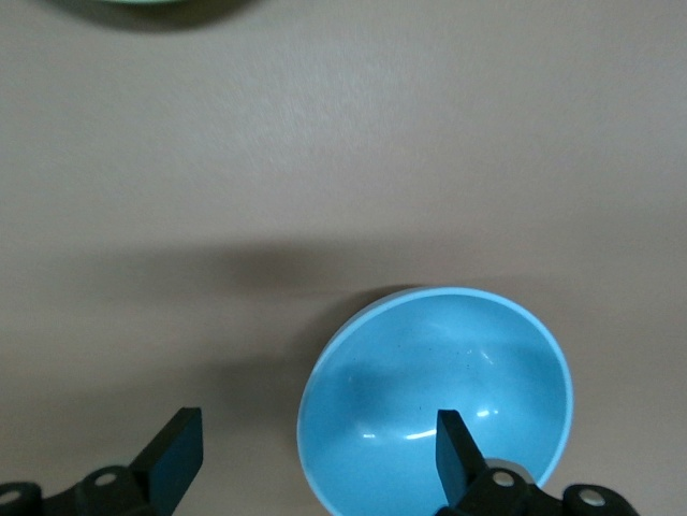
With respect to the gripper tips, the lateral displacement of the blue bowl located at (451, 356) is 6.9 cm to the right.
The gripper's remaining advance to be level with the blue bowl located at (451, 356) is 7.1 cm.
